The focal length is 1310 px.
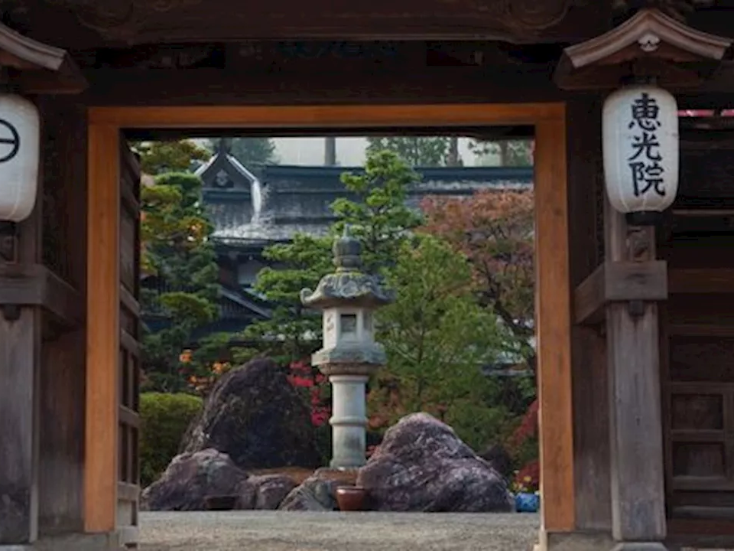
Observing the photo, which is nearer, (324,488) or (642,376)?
(642,376)

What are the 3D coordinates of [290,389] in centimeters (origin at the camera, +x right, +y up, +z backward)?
(-134, -199, -2283)

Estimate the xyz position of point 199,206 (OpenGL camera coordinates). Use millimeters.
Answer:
(-3706, 1528, -28916)

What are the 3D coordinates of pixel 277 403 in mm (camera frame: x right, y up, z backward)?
(-1545, -2222, -22750)

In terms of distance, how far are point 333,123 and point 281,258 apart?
62.5 feet

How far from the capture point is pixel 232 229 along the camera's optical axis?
3704 centimetres

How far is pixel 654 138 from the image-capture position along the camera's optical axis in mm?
7756

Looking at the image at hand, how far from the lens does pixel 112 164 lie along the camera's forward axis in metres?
9.44

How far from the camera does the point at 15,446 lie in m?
7.56

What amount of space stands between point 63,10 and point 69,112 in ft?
3.45

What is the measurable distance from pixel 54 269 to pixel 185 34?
1950 mm

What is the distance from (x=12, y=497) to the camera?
751 centimetres

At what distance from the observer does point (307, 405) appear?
78.6 feet

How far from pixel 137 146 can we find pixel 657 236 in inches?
669

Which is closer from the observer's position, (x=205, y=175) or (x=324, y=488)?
(x=324, y=488)

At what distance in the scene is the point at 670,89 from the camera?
8.06 meters

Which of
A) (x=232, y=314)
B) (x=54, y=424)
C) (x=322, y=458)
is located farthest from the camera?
(x=232, y=314)

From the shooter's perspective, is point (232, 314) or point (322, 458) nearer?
point (322, 458)

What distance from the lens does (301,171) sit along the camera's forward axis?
4084cm

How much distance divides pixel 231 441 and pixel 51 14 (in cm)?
1434

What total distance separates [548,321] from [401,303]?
15.3 metres

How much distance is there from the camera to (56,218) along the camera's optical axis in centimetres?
921

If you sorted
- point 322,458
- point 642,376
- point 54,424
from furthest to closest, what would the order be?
point 322,458, point 54,424, point 642,376
